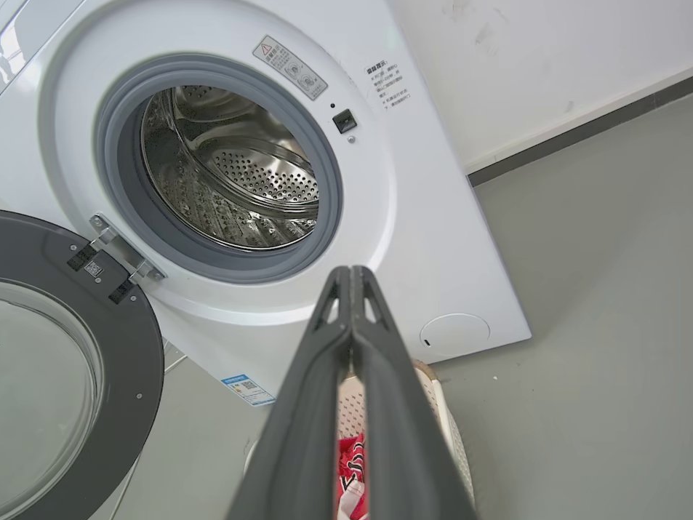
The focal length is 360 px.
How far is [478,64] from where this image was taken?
0.882 m

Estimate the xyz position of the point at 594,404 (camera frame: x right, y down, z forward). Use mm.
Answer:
(357, 209, 513)

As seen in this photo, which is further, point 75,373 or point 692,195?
point 692,195

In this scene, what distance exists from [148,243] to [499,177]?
3.039 ft

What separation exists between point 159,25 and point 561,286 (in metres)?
0.744

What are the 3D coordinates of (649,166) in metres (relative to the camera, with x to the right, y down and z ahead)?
(0.666, -0.205, 0.775)

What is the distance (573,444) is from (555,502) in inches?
3.21

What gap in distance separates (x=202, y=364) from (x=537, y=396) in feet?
2.023

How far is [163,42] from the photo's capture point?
0.383 m

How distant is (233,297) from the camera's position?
62.4 centimetres

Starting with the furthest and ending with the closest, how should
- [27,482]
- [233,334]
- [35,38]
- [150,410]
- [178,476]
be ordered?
[178,476] → [233,334] → [150,410] → [27,482] → [35,38]

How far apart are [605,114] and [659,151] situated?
183 mm

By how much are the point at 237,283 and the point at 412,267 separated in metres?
0.293

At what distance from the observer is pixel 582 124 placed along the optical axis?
0.929 m

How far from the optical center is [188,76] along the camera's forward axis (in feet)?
1.312

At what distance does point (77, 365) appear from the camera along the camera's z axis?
0.493m

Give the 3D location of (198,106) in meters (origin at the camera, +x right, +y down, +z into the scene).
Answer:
(-0.337, -0.348, 0.804)

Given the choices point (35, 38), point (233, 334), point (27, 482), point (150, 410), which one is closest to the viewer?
point (35, 38)

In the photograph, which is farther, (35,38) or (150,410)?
(150,410)

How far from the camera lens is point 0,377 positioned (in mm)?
437

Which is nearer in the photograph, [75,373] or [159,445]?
[75,373]

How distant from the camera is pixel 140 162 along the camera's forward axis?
545 mm

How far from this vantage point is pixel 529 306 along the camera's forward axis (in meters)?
0.687
